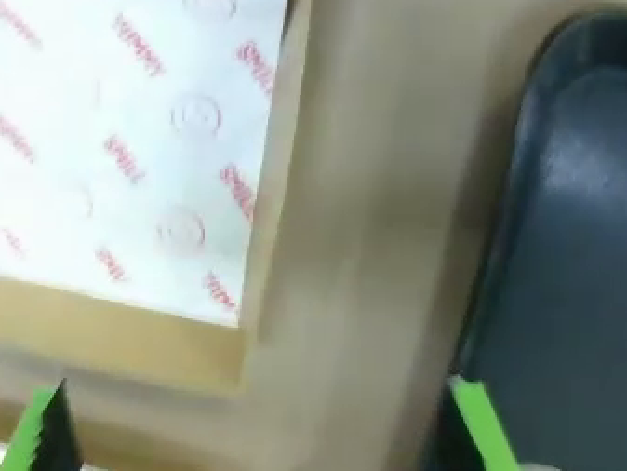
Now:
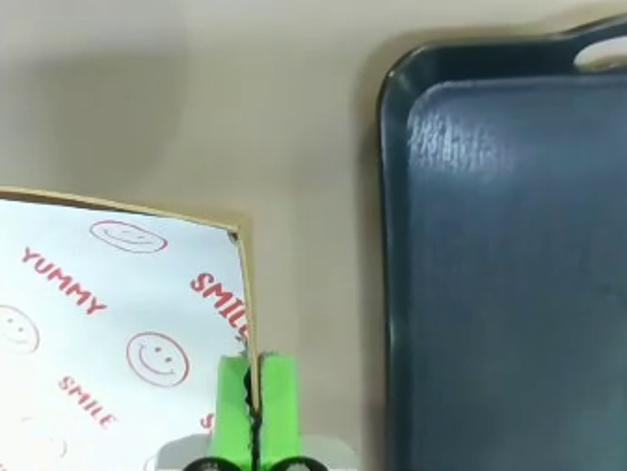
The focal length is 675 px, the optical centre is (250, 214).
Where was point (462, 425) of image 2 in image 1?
out of view
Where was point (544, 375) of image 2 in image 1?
[613, 460]
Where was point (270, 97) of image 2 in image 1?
[392, 24]
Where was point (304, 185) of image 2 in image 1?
[404, 147]
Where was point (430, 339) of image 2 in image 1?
[500, 384]
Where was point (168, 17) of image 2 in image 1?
out of view
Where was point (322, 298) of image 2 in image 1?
[386, 297]
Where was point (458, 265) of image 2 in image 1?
[562, 302]
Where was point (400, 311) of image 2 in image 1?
[478, 341]
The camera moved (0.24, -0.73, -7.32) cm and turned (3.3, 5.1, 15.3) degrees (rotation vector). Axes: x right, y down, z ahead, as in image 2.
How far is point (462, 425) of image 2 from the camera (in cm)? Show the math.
Same point in image 1: out of view, so can't triangulate
Estimated depth ~ 33.9 cm
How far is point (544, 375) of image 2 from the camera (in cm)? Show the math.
Same point in image 1: (613, 460)
Lens distortion: too large to triangulate
Estimated depth ~ 33.4 cm
